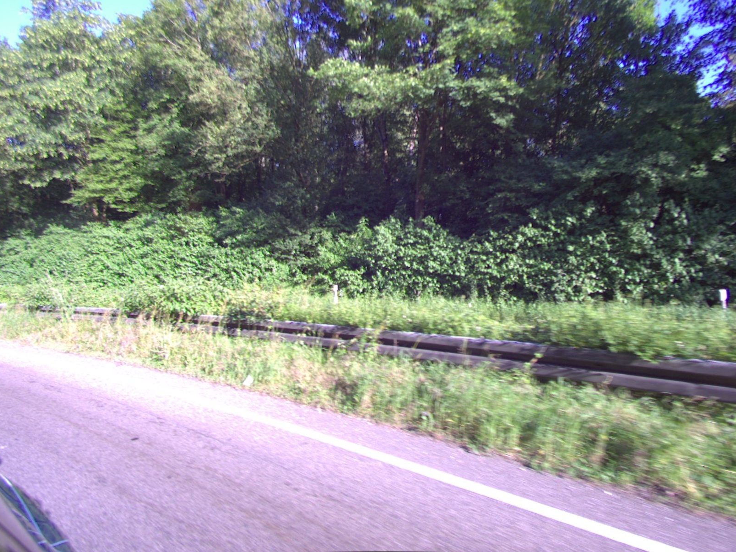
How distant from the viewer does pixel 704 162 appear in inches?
565

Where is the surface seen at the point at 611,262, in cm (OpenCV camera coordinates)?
(725, -39, 1339)

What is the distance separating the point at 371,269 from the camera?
2026 cm

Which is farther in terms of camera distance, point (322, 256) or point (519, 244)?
point (322, 256)

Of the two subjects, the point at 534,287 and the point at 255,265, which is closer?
the point at 534,287

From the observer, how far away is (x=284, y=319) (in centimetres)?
696

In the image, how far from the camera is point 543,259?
15191 mm

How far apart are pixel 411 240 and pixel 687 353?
1619 centimetres

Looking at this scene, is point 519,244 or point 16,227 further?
point 16,227

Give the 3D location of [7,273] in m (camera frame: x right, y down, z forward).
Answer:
(-28.47, -0.23, 37.45)

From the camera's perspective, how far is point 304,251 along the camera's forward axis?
2435 cm

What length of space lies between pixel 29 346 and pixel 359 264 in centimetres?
1308

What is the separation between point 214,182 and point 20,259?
18.3 m

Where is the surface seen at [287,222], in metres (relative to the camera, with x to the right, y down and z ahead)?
(-4.18, -2.69, 24.13)

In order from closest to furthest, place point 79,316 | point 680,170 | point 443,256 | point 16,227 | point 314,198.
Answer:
point 79,316
point 680,170
point 443,256
point 314,198
point 16,227

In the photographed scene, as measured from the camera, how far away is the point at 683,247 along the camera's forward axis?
40.6 feet

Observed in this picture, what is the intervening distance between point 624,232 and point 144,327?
1323cm

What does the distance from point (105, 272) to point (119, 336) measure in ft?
82.1

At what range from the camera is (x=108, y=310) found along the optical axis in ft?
34.0

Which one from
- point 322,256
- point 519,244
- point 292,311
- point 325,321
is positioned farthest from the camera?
point 322,256

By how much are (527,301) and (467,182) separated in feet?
26.0

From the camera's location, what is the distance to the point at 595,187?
48.5 ft

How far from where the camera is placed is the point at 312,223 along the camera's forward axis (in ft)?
79.5
